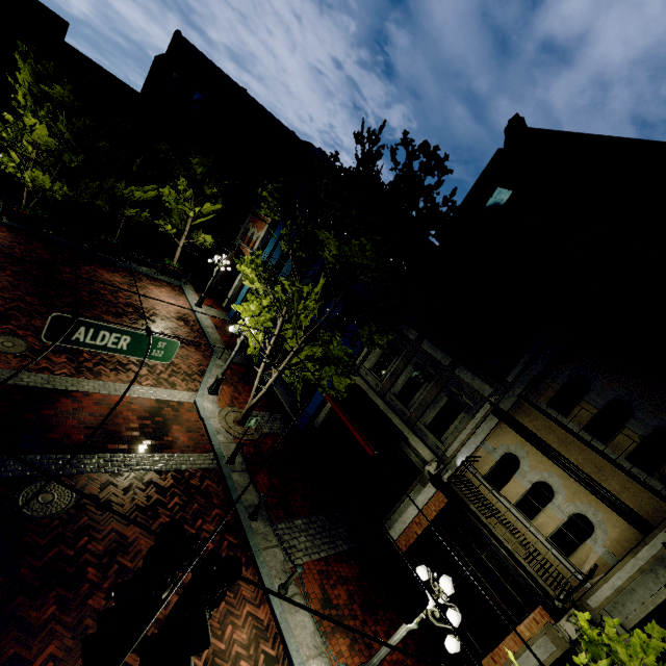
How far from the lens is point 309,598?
8.35 m

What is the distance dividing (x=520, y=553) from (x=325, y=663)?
554 cm

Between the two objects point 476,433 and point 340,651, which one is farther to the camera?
point 476,433

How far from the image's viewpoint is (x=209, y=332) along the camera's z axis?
18.3 metres

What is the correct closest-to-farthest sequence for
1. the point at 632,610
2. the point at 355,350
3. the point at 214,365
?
1. the point at 632,610
2. the point at 355,350
3. the point at 214,365

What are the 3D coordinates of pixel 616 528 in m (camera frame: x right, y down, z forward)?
(6.57, 4.52, 7.71)

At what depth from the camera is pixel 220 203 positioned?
2127 centimetres

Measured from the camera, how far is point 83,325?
4703 millimetres

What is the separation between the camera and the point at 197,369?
14.7m

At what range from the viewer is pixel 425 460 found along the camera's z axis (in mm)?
10727

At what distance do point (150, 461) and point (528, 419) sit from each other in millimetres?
10716

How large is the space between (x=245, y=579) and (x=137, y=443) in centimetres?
884

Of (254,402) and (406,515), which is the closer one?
(406,515)

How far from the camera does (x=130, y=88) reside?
71.2 ft

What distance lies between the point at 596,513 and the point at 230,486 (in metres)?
9.60

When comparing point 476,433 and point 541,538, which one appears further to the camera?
point 476,433

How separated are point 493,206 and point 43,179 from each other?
20.5 meters

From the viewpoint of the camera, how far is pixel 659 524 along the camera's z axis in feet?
23.2

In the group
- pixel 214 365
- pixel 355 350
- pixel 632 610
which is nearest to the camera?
pixel 632 610

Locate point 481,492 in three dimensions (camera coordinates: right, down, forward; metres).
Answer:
(4.33, 4.67, 9.73)

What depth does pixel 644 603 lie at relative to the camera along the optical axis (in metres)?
7.00

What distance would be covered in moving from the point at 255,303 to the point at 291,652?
8.85 m

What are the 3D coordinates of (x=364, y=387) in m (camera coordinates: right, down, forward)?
(1.24, 2.14, 13.05)
